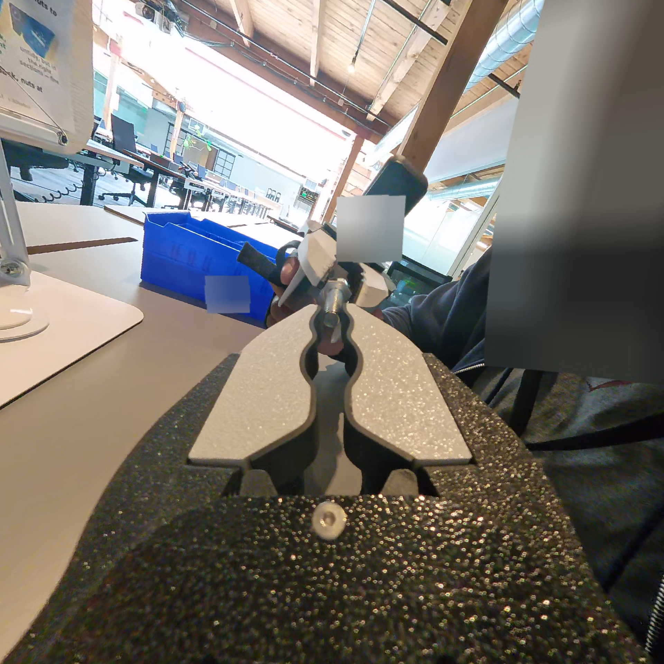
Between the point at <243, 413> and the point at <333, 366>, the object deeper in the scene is the point at <333, 366>.
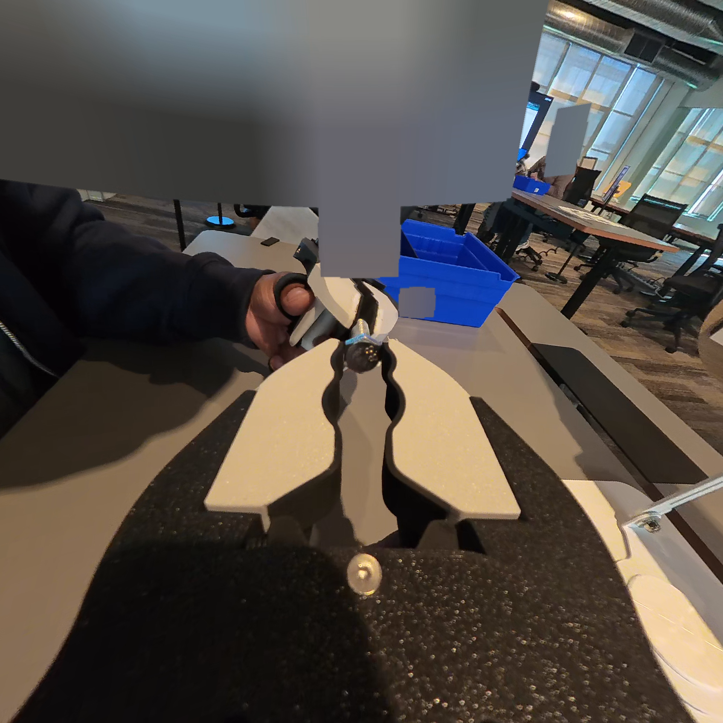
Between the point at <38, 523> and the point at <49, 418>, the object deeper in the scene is the point at <49, 418>.
